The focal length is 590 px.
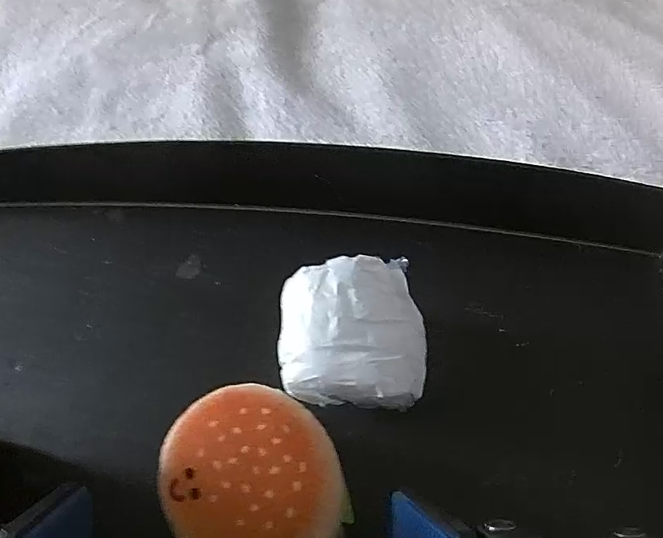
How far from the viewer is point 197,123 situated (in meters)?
0.29

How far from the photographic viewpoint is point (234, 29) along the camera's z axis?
34.6 cm

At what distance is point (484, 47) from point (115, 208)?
0.22m

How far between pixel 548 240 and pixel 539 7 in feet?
0.67

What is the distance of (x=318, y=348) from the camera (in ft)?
0.54

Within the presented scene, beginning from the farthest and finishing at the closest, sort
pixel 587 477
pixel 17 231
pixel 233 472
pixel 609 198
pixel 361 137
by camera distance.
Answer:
1. pixel 361 137
2. pixel 17 231
3. pixel 609 198
4. pixel 587 477
5. pixel 233 472

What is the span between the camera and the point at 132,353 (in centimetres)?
19.7

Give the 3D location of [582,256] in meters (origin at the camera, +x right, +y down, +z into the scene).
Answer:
(0.095, -0.007, 0.210)

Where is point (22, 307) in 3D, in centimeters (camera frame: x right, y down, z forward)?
(-12.2, 1.3, 21.3)

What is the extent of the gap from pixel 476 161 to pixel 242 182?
8.8cm

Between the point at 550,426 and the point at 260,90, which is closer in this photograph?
the point at 550,426

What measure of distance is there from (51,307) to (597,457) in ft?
0.67

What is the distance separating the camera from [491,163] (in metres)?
0.20

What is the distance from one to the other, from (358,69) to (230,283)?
0.512 feet

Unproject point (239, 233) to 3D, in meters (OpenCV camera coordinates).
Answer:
(-0.035, -0.014, 0.225)

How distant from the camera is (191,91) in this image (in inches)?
12.13

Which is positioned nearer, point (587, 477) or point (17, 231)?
point (587, 477)

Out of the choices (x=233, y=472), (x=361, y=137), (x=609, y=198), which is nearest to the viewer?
(x=233, y=472)

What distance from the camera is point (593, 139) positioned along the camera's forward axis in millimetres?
260

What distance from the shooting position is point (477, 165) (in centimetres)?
20.0

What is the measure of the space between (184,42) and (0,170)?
0.16m

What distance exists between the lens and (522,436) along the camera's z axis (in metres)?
0.17

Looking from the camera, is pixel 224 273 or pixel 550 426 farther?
pixel 224 273
